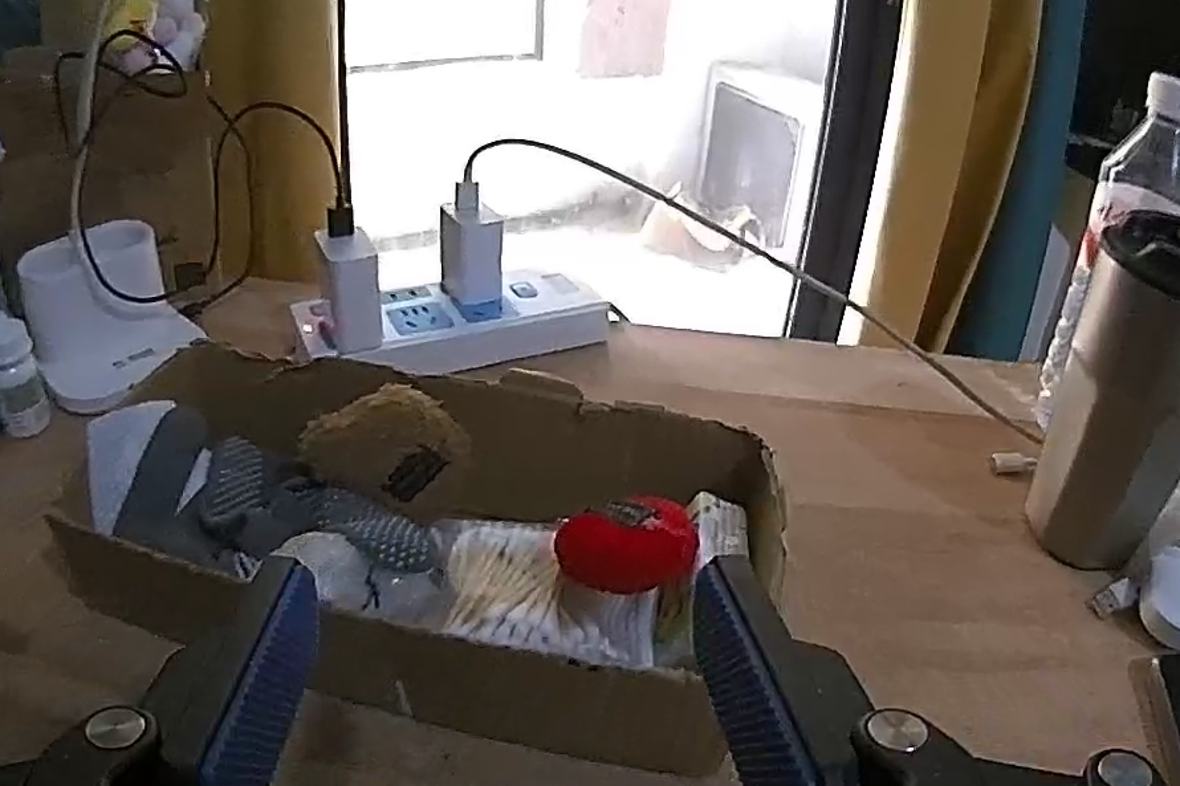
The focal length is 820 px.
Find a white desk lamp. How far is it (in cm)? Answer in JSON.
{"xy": [104, 338], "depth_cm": 45.7}
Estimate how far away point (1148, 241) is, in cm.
27.3
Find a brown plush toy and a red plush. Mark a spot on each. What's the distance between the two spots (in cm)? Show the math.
Brown plush toy: at (387, 432), depth ≈ 31.5 cm
Red plush: at (627, 545), depth ≈ 26.3 cm
Difference in the image plane ≈ 9.2 cm
Depth difference = 31.5 - 26.3 = 5.2 cm
Total distance = √(difference in the image plane² + depth difference²) = √(9.2² + 5.2²) = 10.6 cm
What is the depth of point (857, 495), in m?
0.386
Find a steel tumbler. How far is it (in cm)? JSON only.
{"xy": [1140, 390], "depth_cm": 27.7}
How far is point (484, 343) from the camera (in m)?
0.481
